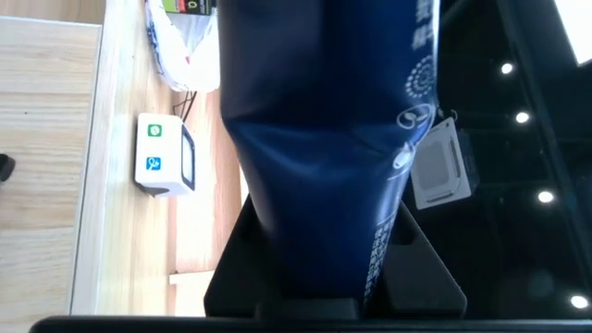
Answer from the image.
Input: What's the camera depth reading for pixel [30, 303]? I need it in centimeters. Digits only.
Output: 23.4
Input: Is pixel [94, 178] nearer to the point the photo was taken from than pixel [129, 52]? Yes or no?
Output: yes
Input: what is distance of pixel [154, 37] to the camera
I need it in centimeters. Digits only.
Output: 47.1
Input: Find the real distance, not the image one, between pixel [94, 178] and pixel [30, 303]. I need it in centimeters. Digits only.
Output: 10.6
